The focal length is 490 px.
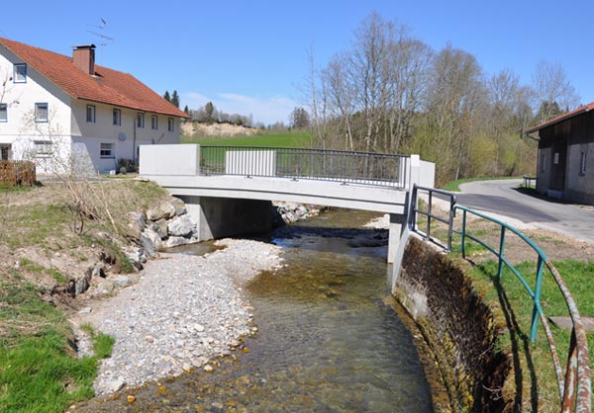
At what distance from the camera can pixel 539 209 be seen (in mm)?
19344

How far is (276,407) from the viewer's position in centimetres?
718

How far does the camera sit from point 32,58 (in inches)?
1217

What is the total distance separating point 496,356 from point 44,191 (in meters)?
17.3

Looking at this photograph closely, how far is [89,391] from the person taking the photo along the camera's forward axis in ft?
22.9

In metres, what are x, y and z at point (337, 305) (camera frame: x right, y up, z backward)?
(1.01, -2.50, -12.28)

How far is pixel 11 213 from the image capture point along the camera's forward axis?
48.2 feet

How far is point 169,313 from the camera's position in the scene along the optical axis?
10328 mm

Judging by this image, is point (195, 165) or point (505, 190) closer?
point (195, 165)

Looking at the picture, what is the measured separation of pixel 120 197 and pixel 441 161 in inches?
851

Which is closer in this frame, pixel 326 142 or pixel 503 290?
pixel 503 290

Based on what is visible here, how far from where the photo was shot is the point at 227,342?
9.41 m

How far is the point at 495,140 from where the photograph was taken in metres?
51.4

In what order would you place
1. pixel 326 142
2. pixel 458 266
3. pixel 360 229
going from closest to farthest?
pixel 458 266 < pixel 360 229 < pixel 326 142

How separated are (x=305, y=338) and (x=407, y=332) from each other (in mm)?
2202

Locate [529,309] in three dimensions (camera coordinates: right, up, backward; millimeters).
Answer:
(3185, -1419, -6715)

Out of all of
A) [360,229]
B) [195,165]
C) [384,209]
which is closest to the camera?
[384,209]

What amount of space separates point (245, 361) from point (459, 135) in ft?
114

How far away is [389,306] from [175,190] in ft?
39.9

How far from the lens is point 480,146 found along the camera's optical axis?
44094 mm

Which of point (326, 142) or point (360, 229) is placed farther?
point (326, 142)

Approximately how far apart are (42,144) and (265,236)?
1686 centimetres

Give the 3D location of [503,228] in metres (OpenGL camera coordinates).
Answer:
(3.23, -0.35, -7.67)
